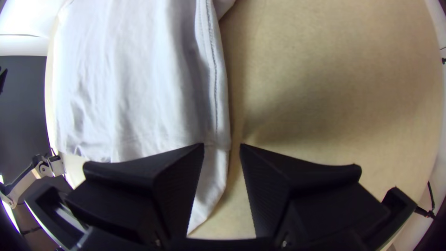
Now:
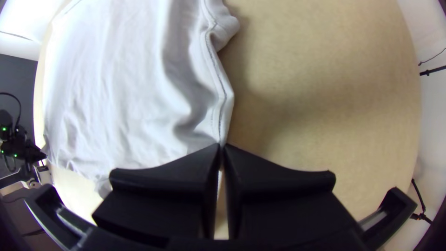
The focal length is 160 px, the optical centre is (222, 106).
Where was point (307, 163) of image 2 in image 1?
[335, 140]
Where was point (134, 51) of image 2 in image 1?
[137, 21]
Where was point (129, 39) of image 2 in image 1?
[132, 11]
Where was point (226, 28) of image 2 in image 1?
out of view
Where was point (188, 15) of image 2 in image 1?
out of view
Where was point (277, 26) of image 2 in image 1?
out of view
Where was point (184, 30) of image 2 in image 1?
out of view
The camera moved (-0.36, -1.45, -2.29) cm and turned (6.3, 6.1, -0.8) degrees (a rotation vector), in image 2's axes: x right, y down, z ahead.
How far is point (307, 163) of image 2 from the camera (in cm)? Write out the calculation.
Same point in image 1: (335, 140)
Lens distortion: too large to triangulate
Estimated depth ~ 12.5 cm
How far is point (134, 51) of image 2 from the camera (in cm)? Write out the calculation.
Same point in image 1: (137, 21)
Lens distortion: too large to triangulate
Estimated depth ~ 16.4 cm
